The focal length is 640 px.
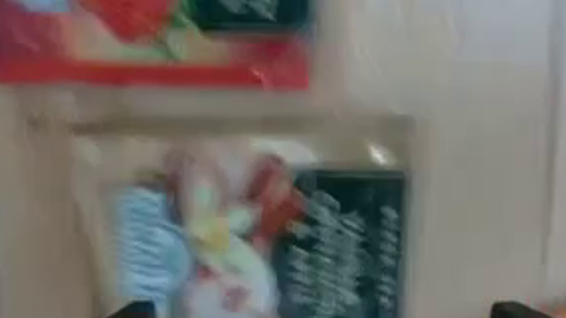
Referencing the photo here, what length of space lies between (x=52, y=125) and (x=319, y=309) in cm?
7.8

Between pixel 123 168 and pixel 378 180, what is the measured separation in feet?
0.198

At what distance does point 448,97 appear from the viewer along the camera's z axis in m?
0.144

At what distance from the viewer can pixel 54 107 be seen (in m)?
0.152

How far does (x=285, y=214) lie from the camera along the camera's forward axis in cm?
15.1

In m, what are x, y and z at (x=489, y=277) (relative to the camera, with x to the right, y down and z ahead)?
(0.049, 0.028, 0.151)

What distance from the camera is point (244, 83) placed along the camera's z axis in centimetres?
14.6

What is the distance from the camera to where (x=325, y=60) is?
14.5cm

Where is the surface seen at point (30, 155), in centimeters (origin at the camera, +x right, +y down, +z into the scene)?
(-6.2, -0.1, 15.5)

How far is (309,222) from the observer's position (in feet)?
0.495

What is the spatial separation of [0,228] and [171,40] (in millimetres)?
66

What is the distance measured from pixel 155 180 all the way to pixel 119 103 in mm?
20

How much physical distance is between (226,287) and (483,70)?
0.078 metres

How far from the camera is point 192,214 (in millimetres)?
154

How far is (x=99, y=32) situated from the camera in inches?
5.69

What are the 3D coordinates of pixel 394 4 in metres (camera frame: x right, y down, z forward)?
(0.024, -0.033, 0.141)

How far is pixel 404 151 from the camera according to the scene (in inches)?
5.79

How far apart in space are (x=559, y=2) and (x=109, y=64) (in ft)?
0.320
